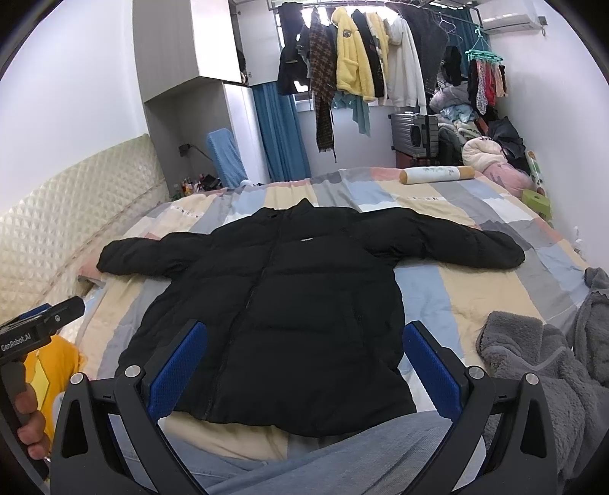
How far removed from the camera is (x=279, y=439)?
252mm

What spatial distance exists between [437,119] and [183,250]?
2.083 metres

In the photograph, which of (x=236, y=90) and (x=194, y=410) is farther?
(x=236, y=90)

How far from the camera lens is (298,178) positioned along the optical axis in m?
2.393

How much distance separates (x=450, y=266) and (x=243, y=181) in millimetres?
1351

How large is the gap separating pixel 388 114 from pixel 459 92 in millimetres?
856

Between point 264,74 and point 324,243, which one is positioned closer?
point 324,243

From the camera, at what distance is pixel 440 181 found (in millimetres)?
891

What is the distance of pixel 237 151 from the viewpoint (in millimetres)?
1477

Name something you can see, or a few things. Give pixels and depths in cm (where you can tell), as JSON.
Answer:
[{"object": "black puffer jacket", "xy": [289, 300], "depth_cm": 41.7}, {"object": "grey fleece garment", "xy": [540, 365]}, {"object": "rack", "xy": [378, 1]}, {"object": "rolled cylinder", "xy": [437, 175], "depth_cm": 87.8}]

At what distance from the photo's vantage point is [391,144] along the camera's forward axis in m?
2.209

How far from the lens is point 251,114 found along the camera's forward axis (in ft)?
5.975

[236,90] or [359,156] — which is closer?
[236,90]

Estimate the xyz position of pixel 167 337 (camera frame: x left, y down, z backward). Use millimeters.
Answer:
(258, 160, -371)

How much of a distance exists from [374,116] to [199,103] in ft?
5.591

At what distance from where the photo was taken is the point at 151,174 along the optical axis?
113.0 centimetres

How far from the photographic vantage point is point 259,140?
2.028 meters

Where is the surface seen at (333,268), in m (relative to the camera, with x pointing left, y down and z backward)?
(-0.064, 0.031, -0.478)
